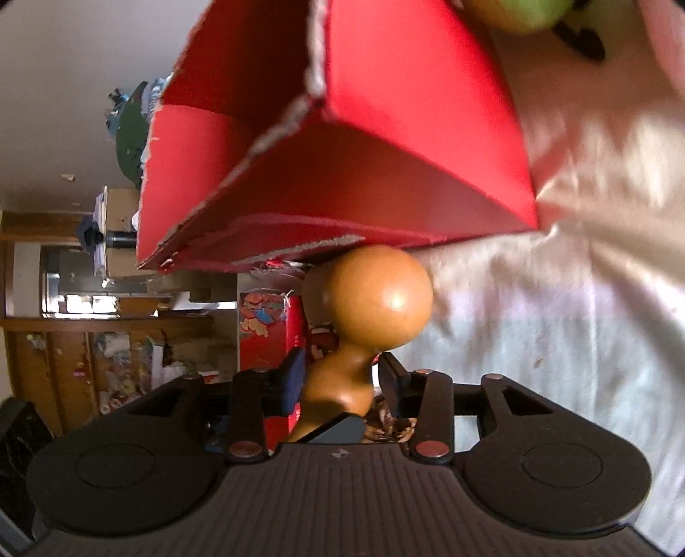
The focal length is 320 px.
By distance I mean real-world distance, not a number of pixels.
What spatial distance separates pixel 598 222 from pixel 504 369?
0.082m

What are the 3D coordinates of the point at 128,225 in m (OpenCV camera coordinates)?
(-0.848, -0.199, 1.041)

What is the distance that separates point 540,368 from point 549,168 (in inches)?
3.66

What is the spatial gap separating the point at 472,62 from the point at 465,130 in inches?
1.77

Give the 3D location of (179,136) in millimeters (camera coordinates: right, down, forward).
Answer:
(-176, -150, 286)

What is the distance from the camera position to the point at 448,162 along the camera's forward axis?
6.8 centimetres

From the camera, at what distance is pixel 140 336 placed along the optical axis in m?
1.982

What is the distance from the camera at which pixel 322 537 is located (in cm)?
3.4

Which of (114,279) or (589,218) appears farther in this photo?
(114,279)

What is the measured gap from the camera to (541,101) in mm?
119

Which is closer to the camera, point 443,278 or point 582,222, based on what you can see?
point 582,222

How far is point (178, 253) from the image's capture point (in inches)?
6.32

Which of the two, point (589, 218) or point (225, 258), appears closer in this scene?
point (589, 218)

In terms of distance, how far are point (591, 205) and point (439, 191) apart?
86 millimetres

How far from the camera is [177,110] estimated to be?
11.15 inches

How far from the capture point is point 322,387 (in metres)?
0.125

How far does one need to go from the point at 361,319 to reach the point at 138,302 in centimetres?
315.9

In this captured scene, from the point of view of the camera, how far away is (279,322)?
215mm

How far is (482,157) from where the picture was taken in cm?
8.3

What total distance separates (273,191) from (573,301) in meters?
0.127

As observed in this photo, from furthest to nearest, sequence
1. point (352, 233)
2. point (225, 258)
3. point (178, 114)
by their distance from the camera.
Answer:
point (178, 114) → point (225, 258) → point (352, 233)

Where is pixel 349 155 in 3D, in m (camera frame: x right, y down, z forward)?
(0.001, -0.024, 0.060)

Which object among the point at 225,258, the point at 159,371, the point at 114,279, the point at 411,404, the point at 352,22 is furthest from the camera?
the point at 159,371
